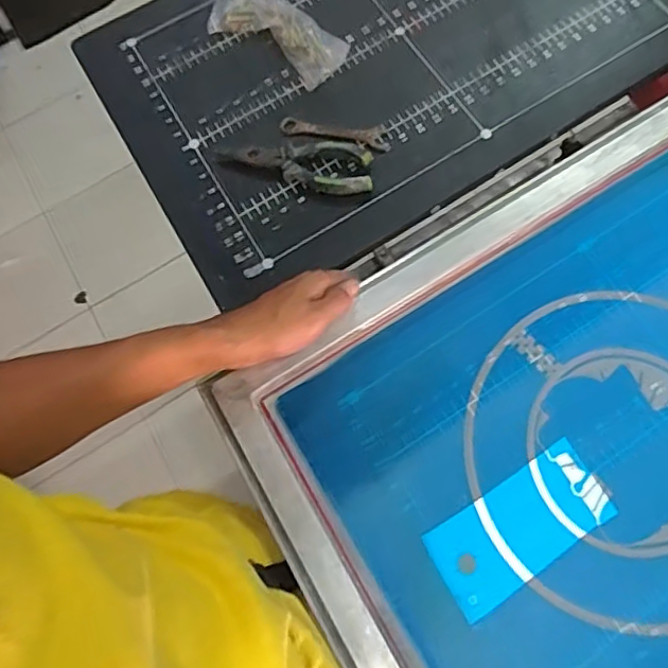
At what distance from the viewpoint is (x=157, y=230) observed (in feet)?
5.609

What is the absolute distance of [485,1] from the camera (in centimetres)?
66.3

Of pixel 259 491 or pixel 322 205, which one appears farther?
pixel 322 205

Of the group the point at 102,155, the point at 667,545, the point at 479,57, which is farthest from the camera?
the point at 102,155

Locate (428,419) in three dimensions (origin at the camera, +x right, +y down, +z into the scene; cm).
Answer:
(8.2, 7.1, 54.4)

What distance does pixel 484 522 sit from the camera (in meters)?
0.515

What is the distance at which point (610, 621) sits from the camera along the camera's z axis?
48.5 cm

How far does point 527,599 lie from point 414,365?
0.659ft

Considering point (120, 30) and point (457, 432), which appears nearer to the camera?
point (457, 432)

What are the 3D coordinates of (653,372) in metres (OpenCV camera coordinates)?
(0.273, 0.033, 0.522)

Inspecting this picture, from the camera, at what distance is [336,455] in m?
0.549

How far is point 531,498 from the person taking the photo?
515 millimetres

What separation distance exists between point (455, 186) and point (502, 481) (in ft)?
0.920

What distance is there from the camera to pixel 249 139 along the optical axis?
2.166 ft

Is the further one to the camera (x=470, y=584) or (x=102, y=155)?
(x=102, y=155)

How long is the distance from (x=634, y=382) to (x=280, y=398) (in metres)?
0.303

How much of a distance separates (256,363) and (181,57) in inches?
15.13

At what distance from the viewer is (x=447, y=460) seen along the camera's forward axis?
1.748 feet

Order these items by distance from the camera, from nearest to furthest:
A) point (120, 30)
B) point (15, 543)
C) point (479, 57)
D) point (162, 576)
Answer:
point (15, 543) → point (162, 576) → point (479, 57) → point (120, 30)

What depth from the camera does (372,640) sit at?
483 mm

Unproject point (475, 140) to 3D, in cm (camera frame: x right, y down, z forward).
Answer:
(14.3, -19.6, 61.7)

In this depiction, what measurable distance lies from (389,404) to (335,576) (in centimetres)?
13.8

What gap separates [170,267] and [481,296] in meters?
1.259
